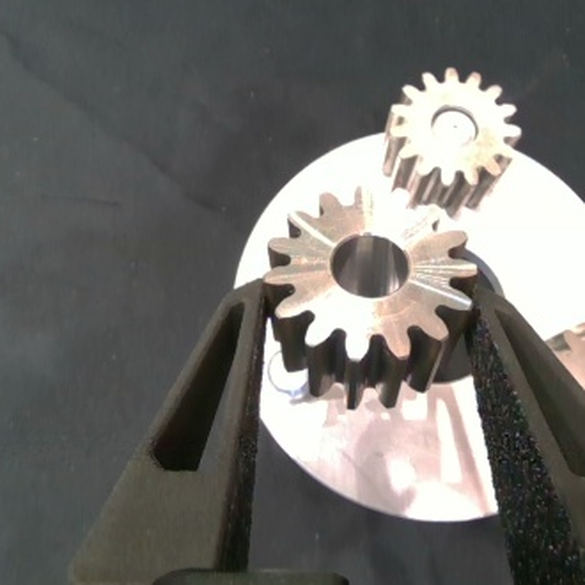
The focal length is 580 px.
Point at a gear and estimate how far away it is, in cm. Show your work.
Location: (371, 280)
Opposite edges: (264, 275), (462, 324)
Size in the image = √((462 − 264)² + (324 − 275)²) = 204 px
Real size ≈ 3.9 cm
Depth = focal length × real size ÷ size in the image = 580 × 3.9 ÷ 204 = 11.1 cm
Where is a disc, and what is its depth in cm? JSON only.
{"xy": [397, 458], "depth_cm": 18.7}
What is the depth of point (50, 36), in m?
0.226
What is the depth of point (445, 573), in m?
0.187
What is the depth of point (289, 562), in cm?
18.7
